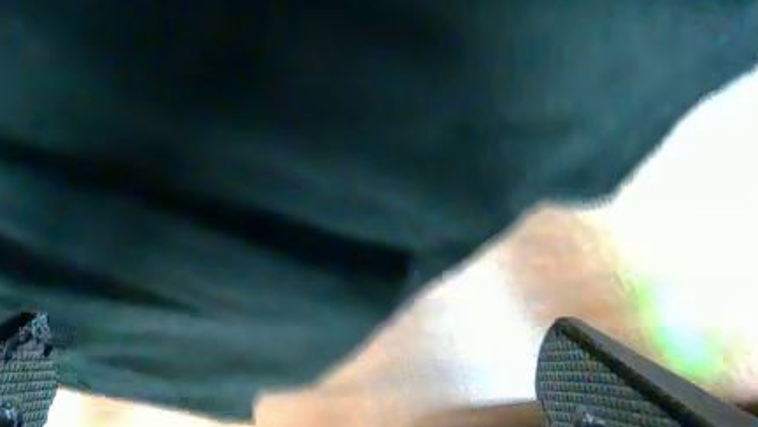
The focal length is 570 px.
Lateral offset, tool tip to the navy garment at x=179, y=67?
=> 1.4 centimeters to the left
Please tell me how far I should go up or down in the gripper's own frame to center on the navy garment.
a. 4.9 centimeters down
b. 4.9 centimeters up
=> b
